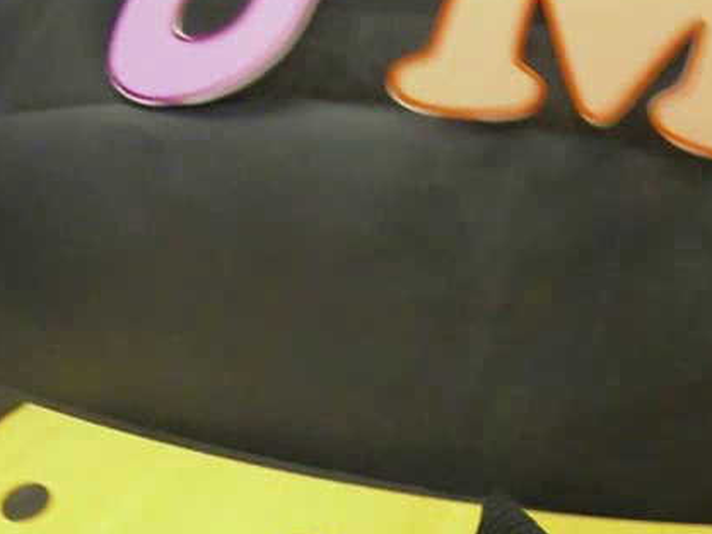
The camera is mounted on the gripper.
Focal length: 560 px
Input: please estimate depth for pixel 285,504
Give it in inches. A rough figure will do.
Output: 16 inches.
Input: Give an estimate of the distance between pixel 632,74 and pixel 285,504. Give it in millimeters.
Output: 459 millimeters.
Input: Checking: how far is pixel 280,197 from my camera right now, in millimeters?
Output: 446 millimeters.
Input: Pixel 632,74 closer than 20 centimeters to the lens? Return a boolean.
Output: False
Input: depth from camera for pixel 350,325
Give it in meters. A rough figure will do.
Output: 0.45 meters.
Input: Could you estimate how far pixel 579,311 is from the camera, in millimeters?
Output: 384 millimeters.
